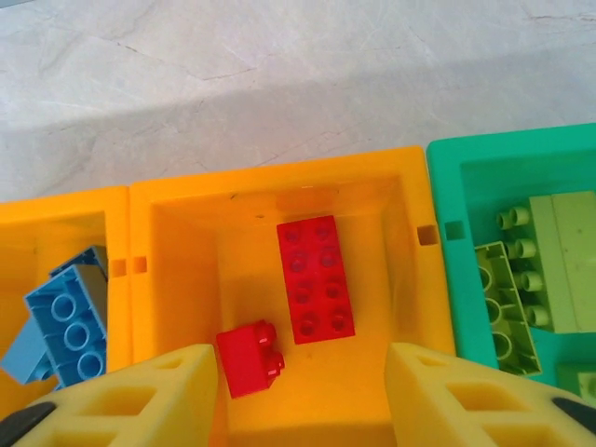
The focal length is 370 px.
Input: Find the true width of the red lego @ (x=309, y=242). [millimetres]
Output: 31 mm
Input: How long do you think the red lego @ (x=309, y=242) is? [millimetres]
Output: 62 mm
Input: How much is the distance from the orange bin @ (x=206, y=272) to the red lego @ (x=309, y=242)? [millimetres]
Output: 58 mm
